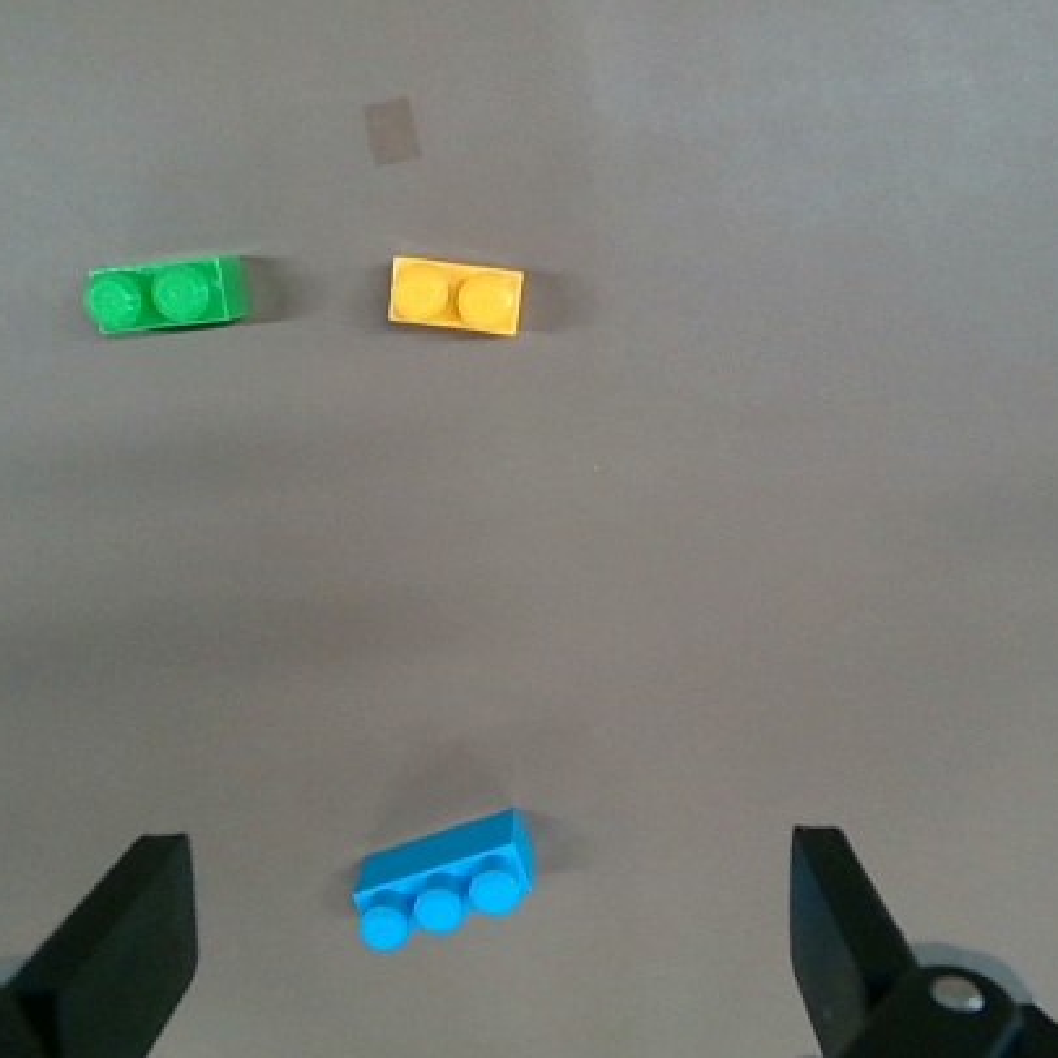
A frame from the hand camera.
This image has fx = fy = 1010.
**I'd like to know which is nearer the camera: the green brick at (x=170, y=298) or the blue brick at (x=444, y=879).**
green brick

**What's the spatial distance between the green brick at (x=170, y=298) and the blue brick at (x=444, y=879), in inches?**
13.2

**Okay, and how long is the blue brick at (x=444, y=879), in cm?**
10.1

